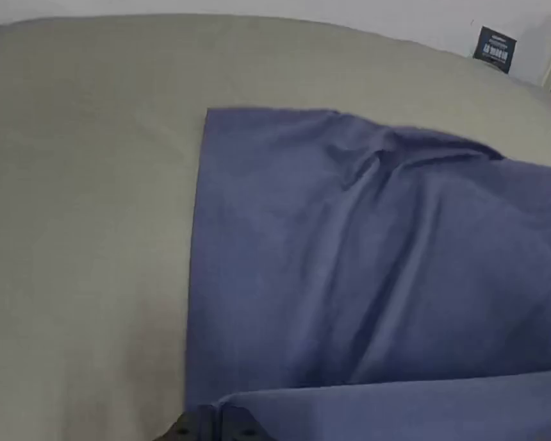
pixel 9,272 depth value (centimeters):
21
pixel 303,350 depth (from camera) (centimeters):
21
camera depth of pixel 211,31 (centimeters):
71
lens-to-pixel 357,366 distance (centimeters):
21
